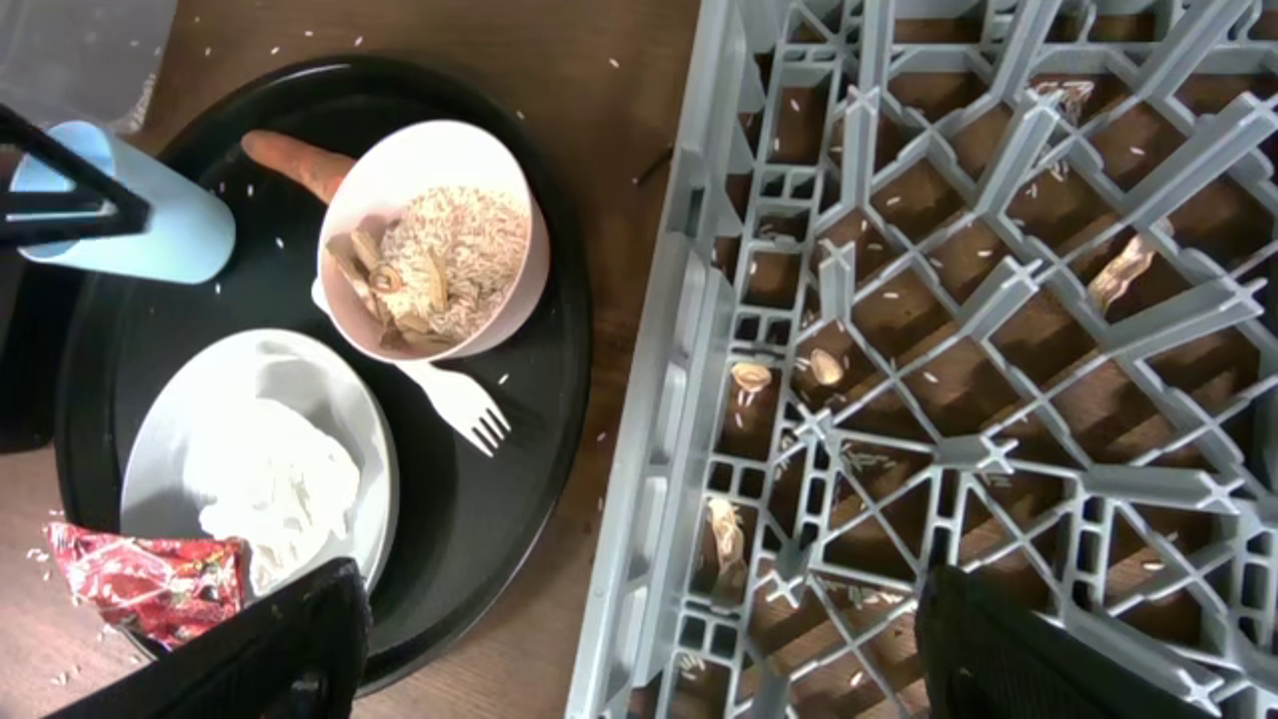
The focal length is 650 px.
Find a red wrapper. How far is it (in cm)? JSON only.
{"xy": [140, 570], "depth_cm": 35.2}
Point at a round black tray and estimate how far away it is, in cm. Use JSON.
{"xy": [540, 500], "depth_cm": 31.8}
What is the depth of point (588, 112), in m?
0.35
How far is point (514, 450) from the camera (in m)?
0.33
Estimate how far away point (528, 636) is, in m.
0.32
